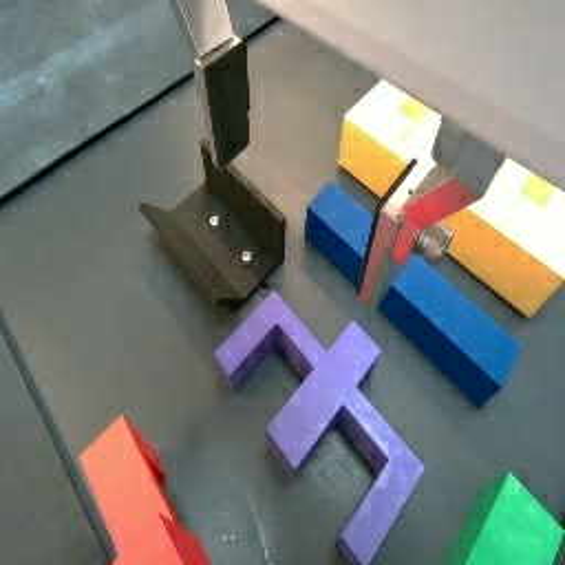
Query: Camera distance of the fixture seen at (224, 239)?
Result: 0.361 m
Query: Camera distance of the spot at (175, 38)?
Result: 0.477 m
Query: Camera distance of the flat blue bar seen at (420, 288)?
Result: 0.297 m
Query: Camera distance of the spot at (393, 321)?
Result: 0.323 m
